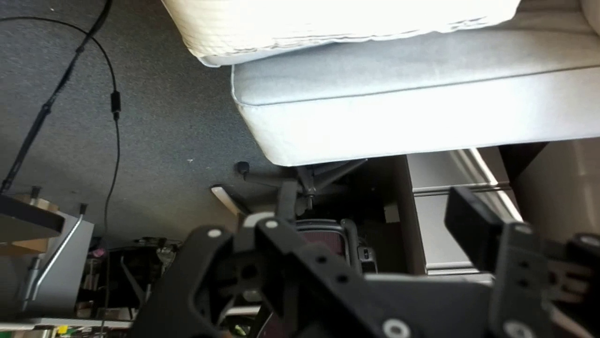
I'm trying to figure out if the chair near (328, 235) or the spot at pixel (296, 119) is closer to the camera. Which?
The spot at pixel (296, 119)
I'm trying to figure out if the spot at pixel (208, 252) or the padded handle near (385, 122) is closer to the camera. Which?
The spot at pixel (208, 252)
I'm trying to figure out if the spot at pixel (178, 303) or the spot at pixel (514, 186) is closer to the camera. Which?
The spot at pixel (178, 303)
I'm trying to figure out if the spot at pixel (379, 149) or the spot at pixel (526, 57) is closer to the camera. Which?
The spot at pixel (526, 57)
